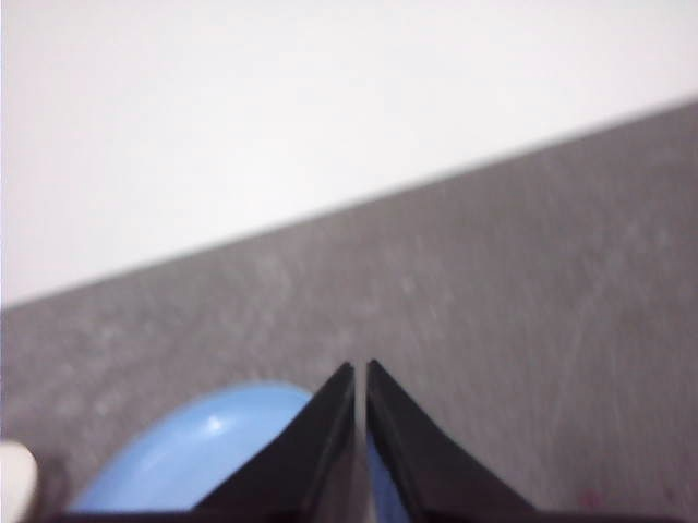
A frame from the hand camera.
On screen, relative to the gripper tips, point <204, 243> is higher.
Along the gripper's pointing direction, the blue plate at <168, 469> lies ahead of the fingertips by 0.186 m.
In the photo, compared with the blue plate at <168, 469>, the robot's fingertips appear higher.
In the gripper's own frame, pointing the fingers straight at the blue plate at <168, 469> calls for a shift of 0.143 m left and 0.209 m down.
